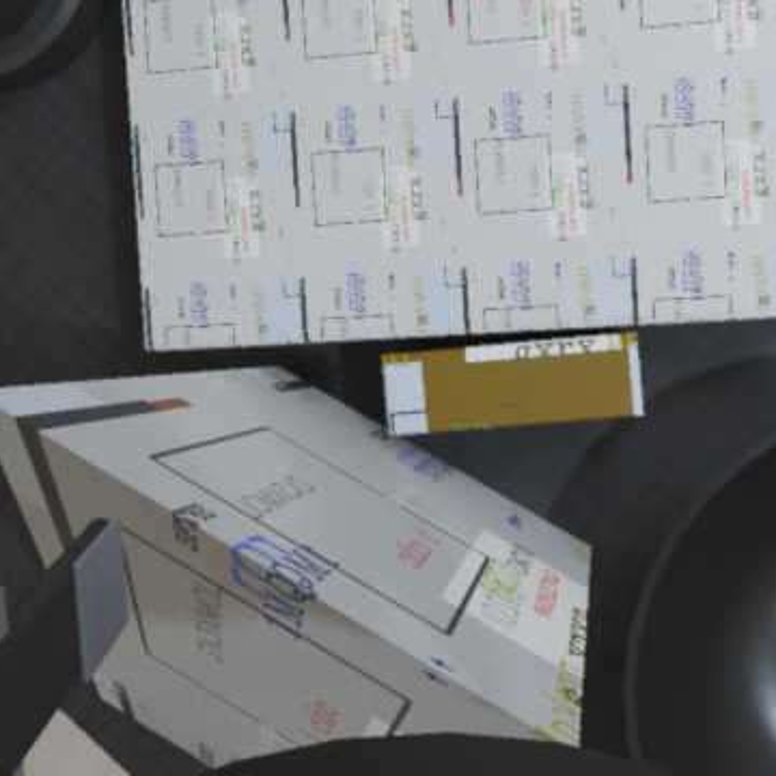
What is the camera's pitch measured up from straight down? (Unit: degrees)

13 deg

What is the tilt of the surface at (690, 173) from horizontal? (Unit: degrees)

0 deg

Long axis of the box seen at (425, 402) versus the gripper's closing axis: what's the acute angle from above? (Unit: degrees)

7 deg

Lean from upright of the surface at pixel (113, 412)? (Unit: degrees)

0 deg

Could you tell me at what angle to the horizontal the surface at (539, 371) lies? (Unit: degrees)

0 deg

